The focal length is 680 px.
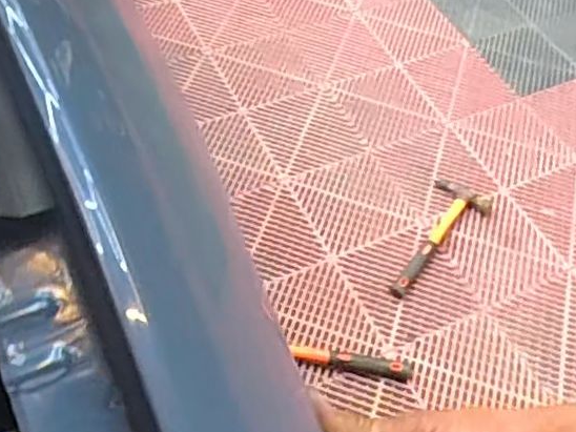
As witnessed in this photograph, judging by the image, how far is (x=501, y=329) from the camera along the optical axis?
3.976 feet

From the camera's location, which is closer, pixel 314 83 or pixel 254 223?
pixel 254 223

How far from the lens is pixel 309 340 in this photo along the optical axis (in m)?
1.161

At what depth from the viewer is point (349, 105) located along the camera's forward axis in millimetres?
1505

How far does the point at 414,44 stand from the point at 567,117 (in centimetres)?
39.4

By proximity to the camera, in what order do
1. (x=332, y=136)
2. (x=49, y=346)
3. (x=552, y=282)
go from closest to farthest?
(x=49, y=346), (x=552, y=282), (x=332, y=136)

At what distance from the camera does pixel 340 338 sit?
3.826 ft

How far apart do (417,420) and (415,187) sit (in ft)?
3.390

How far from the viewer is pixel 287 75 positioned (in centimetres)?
155.9

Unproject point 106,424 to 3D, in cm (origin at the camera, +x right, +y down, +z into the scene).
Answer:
(-7.0, 8.0, 26.2)

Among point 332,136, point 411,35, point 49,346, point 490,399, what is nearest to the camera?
point 49,346

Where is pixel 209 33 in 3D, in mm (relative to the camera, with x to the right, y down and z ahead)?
(-193, -451, 1640)

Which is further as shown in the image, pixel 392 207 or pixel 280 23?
pixel 280 23

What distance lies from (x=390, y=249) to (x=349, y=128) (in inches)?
12.57

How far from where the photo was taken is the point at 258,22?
1.682 metres

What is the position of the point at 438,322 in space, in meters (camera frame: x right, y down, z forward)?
(0.265, 0.186, 1.209)

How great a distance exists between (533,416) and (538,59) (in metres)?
1.439

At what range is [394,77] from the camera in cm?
156.0

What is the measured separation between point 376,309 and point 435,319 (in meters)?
0.105

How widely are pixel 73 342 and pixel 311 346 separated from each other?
2.979 feet

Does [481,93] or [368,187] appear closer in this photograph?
[368,187]

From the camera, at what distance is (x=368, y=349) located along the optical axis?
45.53 inches

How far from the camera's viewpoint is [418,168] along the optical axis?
140.1cm
